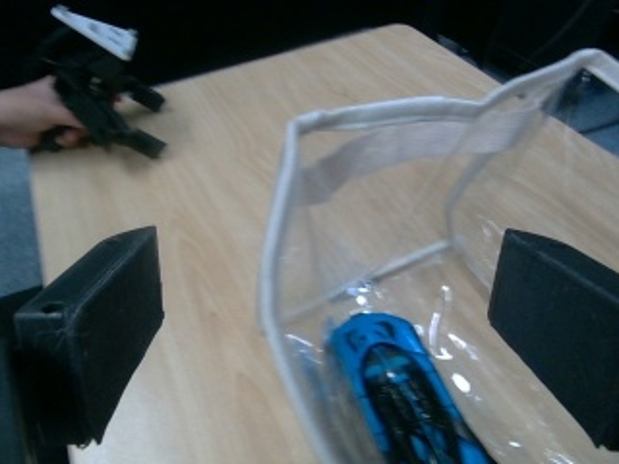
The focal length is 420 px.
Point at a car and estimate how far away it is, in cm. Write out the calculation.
Pixel: (401, 393)
Opposite edges: (367, 423), (440, 379)
Size in pixels = √((440 − 367)² + (423 − 379)²) = 85 px
Physical size ≈ 6.0 cm
Distance from the camera = focal length × physical size ÷ size in pixels = 420 × 6.0 ÷ 85 = 29.6 cm
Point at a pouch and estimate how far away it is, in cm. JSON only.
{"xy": [414, 223], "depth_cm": 41.7}
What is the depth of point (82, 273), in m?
0.073
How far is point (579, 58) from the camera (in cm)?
23.0
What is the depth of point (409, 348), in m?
0.306
